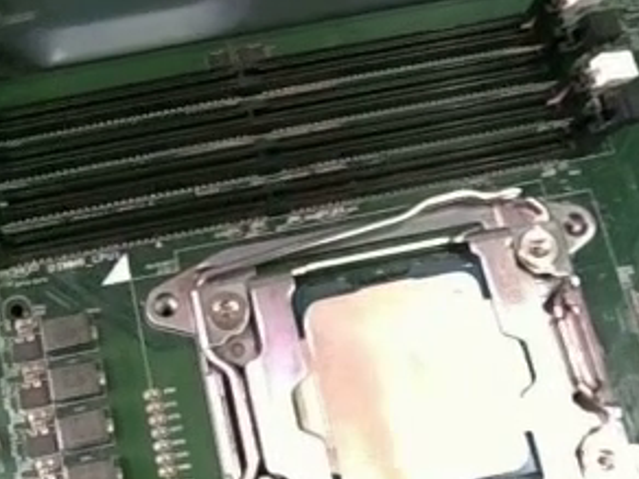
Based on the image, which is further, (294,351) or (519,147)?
(519,147)

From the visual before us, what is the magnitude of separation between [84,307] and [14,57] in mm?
63

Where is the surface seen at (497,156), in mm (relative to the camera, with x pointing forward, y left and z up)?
(205, -40, 19)

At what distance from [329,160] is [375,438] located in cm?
6.4

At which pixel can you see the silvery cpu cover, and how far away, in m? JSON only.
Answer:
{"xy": [252, 392], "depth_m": 0.179}

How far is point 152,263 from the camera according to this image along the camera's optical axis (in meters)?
0.19

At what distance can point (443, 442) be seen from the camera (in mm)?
179

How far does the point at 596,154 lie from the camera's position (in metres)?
0.21

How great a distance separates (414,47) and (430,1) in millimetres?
17

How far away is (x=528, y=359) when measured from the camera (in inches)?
7.41

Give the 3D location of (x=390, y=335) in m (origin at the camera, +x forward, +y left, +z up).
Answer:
(0.184, -0.014, -0.020)

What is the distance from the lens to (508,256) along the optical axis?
0.20 metres

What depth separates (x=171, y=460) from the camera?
0.18m

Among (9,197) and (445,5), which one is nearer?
(9,197)

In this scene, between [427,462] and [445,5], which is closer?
[427,462]

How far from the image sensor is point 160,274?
0.623 ft

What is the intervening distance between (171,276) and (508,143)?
0.08m

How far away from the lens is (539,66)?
0.21 metres
